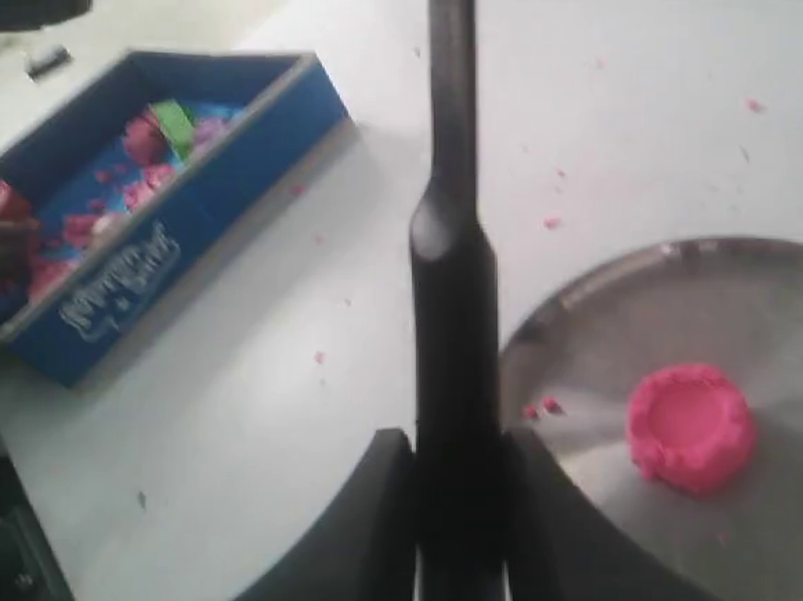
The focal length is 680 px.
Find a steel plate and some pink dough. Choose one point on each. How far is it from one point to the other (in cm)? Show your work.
Steel plate: pixel (788, 545), depth ≈ 33.4 cm
Pink dough: pixel (688, 427), depth ≈ 37.5 cm
Gap in the image plane ≈ 5.9 cm
Depth gap = 37.5 − 33.4 = 4.1 cm
Total distance = √(gap in the image plane² + depth gap²) = √(5.9² + 4.1²) = 7.2 cm
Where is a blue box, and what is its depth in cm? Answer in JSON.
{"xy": [65, 330], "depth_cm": 62.1}
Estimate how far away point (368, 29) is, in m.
0.965
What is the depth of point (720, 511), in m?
0.354
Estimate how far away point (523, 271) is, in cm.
53.8
